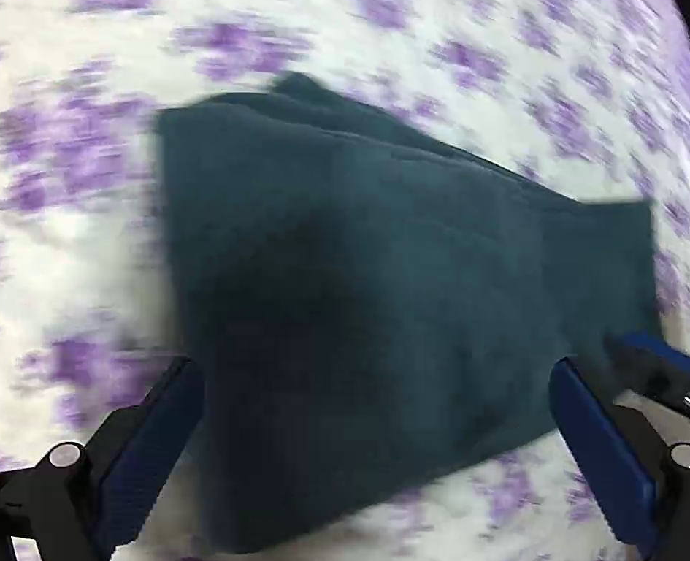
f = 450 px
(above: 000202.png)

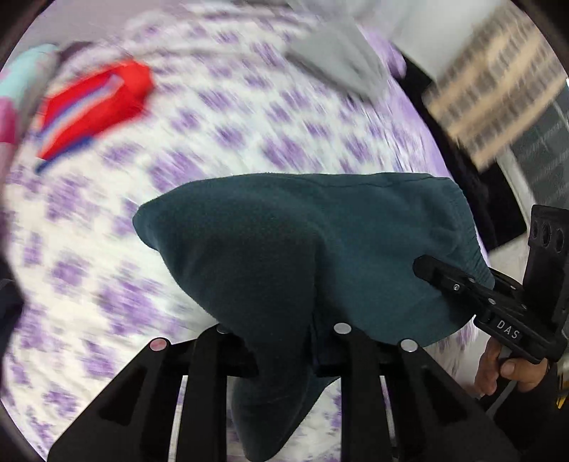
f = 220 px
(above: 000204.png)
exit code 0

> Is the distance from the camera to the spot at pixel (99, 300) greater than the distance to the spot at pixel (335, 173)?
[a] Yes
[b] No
b
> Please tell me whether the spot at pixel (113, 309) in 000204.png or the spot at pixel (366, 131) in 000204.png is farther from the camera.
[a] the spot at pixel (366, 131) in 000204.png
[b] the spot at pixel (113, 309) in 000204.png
a
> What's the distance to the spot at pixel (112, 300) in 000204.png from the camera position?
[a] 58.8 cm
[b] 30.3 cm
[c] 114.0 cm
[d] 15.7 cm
d
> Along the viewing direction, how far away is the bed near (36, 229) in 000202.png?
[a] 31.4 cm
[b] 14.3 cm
b
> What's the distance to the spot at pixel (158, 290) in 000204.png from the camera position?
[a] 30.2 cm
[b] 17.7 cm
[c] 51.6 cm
b
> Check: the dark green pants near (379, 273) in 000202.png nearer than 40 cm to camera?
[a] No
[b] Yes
b
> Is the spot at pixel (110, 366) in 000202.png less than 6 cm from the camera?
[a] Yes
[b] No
b
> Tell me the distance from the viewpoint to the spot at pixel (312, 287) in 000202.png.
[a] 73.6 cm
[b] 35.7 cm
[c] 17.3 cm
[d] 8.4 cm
c
